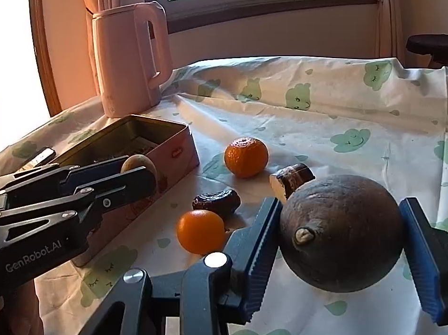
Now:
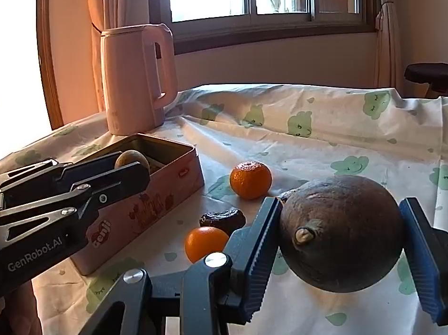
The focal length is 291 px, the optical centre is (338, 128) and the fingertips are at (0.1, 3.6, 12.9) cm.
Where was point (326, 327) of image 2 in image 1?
[325, 316]
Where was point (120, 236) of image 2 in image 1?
[113, 223]
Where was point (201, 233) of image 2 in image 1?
[193, 217]
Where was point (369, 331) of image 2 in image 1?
[370, 322]
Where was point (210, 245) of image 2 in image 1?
[203, 229]
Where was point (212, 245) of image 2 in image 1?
[204, 229]
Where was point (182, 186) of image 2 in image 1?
[176, 167]
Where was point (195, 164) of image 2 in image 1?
[189, 143]
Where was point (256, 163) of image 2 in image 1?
[251, 139]
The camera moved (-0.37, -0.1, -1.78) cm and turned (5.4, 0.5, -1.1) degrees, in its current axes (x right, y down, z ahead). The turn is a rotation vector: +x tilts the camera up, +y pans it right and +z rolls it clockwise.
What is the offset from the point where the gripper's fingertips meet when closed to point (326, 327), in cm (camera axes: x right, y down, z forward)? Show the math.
Match in image 1: (325, 316)
Lens distortion: too large to triangulate
Depth: about 15.6 cm
Right of the camera: about -0.8 cm
Down from the camera: about 12.8 cm
Offset = (right, down, depth) - fingertips = (-0.8, 12.8, 15.6) - (0.1, 3.6, 12.9) = (-0.9, 9.2, 2.7) cm
Between the fingers? no
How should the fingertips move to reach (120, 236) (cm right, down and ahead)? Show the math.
Match in image 1: (113, 223)
Lens distortion: too large to triangulate
Depth: about 20.3 cm
Right of the camera: about -20.5 cm
Down from the camera: about 10.2 cm
Offset = (right, down, depth) - fingertips = (-20.5, 10.2, 20.3) - (0.1, 3.6, 12.9) = (-20.6, 6.6, 7.4) cm
Between the fingers? no
